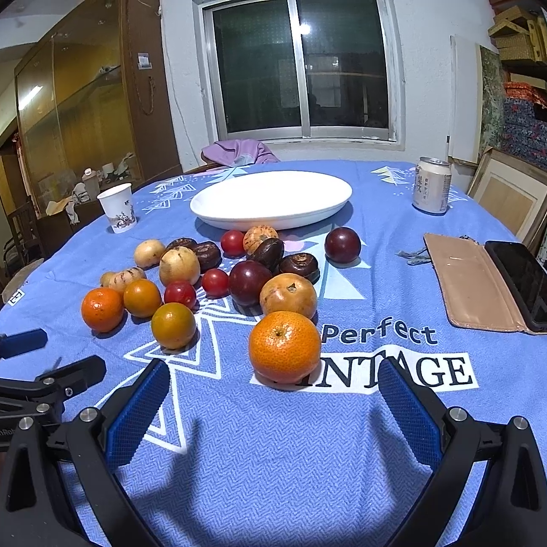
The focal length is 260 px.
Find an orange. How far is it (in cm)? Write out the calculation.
Location: (285, 338)
Endpoints: (248, 347), (320, 347)
Size in pixels = 320 - 248 = 72 px
Physical size ≈ 4.4 cm
Distance from the camera = focal length * physical size / size in pixels = 260 * 4.4 / 72 = 15.9 cm
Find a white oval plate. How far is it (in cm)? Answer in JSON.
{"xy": [281, 200], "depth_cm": 42.7}
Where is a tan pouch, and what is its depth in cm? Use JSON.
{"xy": [477, 297], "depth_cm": 19.9}
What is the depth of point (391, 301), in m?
0.21
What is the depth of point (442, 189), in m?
0.34
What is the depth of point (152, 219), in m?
0.46
